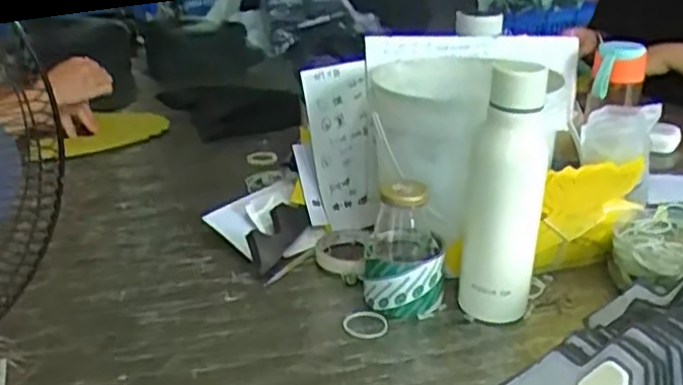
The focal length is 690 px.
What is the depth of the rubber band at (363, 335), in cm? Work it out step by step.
Edges: (341, 325), (388, 325)
Real size ≈ 4.5 cm
Apparent size = 388 − 341 = 47 px
Depth = focal length × real size / apparent size = 690 × 4.5 / 47 = 66.1 cm
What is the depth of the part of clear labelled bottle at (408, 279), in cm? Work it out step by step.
Edges: (433, 234), (433, 310)
Real size ≈ 7.7 cm
Apparent size = 310 − 234 = 76 px
Depth = focal length × real size / apparent size = 690 × 7.7 / 76 = 69.9 cm
